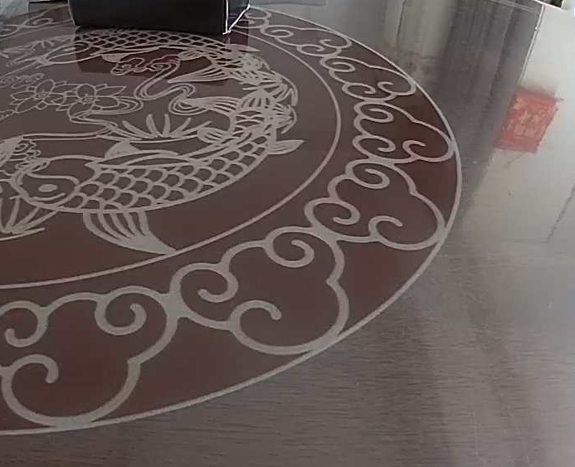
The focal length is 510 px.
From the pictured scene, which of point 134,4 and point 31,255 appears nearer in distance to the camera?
point 31,255

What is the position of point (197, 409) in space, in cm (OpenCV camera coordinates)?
(-2.2, 4.3, 12.0)

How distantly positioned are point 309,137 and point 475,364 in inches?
4.59

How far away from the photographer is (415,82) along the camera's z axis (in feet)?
0.898

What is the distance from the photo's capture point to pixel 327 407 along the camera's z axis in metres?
0.125

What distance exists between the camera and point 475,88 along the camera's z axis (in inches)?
11.21

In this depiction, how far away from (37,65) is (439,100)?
0.218 meters

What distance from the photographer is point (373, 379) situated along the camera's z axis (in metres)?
0.133

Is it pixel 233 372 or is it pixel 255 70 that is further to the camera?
pixel 255 70

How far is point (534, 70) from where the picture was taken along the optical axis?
33.7 centimetres

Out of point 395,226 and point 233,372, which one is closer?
point 233,372

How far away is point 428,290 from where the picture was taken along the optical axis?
160 millimetres

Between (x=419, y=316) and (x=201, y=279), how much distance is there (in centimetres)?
6.7

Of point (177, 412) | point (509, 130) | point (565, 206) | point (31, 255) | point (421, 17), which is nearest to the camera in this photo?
point (177, 412)

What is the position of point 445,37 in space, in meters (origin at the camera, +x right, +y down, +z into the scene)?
(0.119, -0.146, 0.346)

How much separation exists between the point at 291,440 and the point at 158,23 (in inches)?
10.22

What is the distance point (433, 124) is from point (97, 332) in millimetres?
184

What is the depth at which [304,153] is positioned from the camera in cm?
20.5

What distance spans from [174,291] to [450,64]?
0.818 ft

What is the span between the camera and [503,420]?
5.04 inches

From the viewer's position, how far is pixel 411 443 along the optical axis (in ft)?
0.394

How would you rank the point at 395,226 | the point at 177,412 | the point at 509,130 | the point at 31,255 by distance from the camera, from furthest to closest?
the point at 509,130 → the point at 395,226 → the point at 31,255 → the point at 177,412

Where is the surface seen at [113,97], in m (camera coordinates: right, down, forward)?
(-0.079, -0.067, 0.227)
